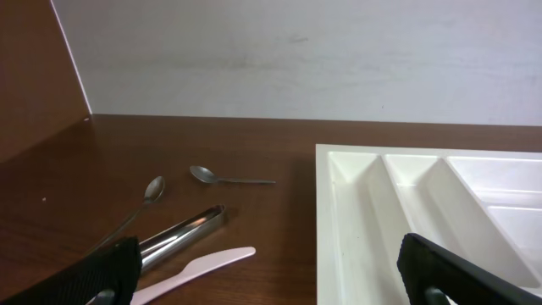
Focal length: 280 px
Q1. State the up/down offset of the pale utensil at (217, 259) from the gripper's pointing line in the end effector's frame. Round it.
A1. Down 16 cm.

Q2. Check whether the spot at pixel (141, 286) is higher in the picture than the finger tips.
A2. No.

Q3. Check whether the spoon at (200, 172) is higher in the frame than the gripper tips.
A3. Yes.

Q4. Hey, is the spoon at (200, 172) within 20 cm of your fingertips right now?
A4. No.

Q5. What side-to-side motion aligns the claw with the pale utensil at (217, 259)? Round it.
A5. Left 6 cm.

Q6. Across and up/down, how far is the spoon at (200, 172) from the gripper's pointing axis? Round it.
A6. Left 11 cm, down 14 cm.

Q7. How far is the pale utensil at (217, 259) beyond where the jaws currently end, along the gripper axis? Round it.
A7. 14 cm.

